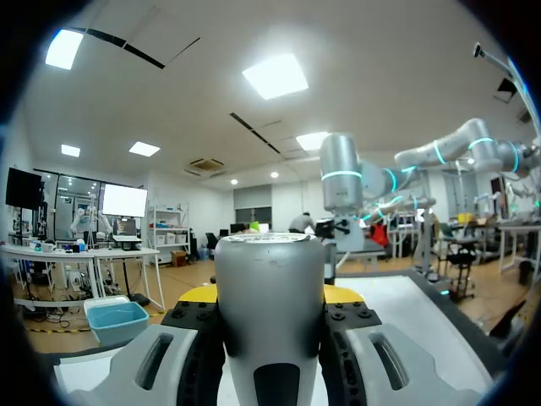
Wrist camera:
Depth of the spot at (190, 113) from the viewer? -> 2.16 meters
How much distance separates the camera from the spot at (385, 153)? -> 3.55 meters
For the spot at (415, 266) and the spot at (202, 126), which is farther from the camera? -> the spot at (202, 126)
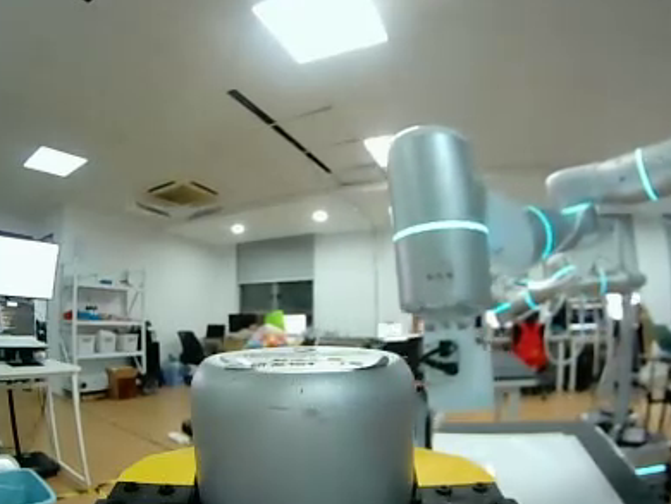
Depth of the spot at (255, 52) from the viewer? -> 2.04 meters
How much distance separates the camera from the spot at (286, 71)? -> 2.27 meters
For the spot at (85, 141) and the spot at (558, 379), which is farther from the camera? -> the spot at (558, 379)
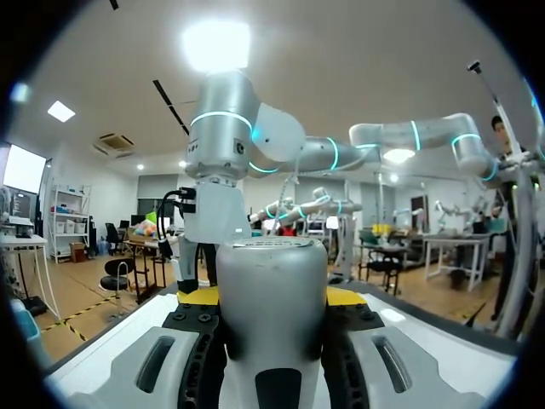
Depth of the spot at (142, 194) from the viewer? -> 4.26 meters
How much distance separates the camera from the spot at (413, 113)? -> 1.90 meters
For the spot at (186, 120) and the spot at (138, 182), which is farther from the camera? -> the spot at (138, 182)
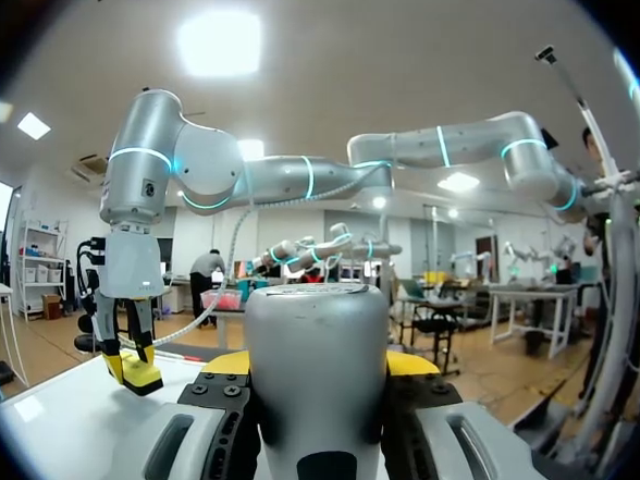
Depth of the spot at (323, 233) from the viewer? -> 5.07 meters
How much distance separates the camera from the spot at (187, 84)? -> 1.54 meters
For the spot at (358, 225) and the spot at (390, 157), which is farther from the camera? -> the spot at (358, 225)
